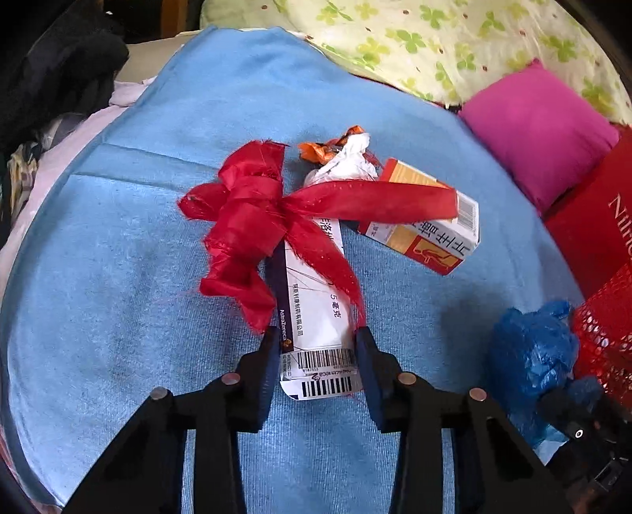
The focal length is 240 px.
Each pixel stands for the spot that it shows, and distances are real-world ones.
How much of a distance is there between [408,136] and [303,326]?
293mm

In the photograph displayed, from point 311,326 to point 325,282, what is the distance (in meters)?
0.024

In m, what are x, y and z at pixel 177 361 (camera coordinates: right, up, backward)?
(-0.073, -0.048, -0.108)

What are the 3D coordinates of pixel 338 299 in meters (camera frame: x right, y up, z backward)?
(0.012, -0.014, -0.120)

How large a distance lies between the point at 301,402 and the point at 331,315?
0.162 feet

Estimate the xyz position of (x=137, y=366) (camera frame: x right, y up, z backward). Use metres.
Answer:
(-0.098, -0.052, -0.100)

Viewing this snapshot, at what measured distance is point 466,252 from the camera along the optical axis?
5.47 inches

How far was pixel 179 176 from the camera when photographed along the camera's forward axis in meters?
0.162

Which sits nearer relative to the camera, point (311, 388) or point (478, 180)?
point (311, 388)

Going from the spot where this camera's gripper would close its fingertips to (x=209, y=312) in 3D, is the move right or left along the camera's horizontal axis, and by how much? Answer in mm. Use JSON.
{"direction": "left", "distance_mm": 58}

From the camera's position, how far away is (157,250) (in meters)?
0.133

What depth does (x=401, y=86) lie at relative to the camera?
481 mm

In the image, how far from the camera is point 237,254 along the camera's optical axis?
0.372 ft

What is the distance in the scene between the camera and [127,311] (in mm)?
112

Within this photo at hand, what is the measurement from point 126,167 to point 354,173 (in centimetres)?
20.3

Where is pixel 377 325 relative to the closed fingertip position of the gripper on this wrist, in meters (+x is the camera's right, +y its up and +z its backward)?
(0.039, 0.002, -0.013)

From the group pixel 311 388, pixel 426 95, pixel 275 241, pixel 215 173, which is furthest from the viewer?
pixel 426 95

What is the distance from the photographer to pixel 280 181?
5.14 inches

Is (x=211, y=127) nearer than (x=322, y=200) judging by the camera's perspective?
No

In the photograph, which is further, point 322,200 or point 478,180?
point 478,180

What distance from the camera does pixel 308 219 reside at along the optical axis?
13.4cm

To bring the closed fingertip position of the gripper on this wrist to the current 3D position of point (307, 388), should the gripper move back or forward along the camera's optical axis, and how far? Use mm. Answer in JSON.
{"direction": "back", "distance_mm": 31}

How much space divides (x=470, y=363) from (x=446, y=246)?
0.086 metres

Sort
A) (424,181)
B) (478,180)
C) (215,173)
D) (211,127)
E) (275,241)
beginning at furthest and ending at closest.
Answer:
(478,180) > (211,127) > (215,173) > (424,181) > (275,241)

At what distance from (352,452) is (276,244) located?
0.120 m

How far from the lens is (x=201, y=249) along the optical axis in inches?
5.54

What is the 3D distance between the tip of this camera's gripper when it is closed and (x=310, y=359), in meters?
0.026
